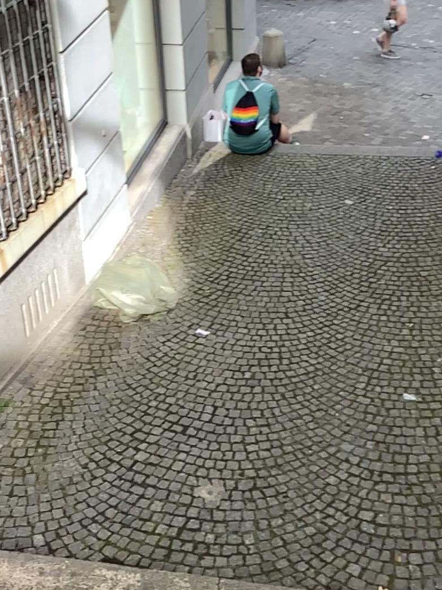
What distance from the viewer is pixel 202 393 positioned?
496 centimetres

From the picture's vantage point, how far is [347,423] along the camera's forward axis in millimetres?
4723

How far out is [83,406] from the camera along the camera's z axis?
4.87 meters

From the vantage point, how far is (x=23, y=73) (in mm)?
4669

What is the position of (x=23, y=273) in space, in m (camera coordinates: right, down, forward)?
(-1.07, -0.11, 4.96)

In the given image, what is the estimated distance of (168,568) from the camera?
3.81 meters

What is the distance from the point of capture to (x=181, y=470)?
443 cm

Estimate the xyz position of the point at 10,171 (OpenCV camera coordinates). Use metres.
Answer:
(-1.08, -0.63, 4.67)

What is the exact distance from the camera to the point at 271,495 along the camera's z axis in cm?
428

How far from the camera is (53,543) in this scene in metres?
4.00

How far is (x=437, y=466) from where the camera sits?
14.5 feet
